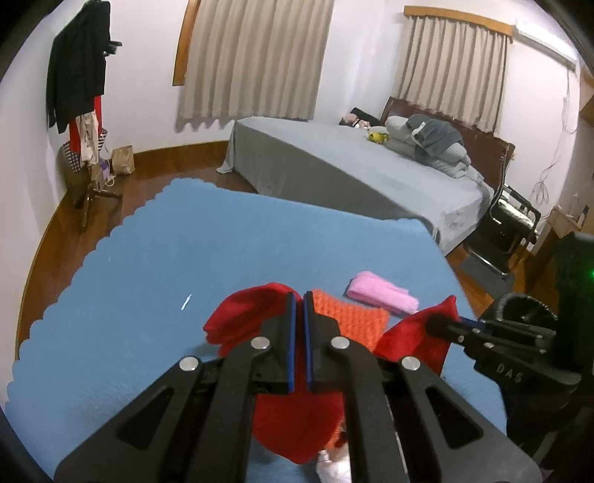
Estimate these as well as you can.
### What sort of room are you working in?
I'm in a bedroom with white walls and a wooden floor.

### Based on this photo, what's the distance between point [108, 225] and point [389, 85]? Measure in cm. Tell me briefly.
Around 350.2 cm, point to point.

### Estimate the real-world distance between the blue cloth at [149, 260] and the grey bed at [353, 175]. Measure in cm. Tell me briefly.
Straight line: 84.3 cm.

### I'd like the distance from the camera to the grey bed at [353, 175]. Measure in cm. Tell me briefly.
Estimated at 91.4 cm.

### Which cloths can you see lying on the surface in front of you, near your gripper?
Red cloths, an orange cloth, a folded pink cloth and part of a white one

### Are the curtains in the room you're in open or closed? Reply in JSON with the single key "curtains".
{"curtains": "closed"}

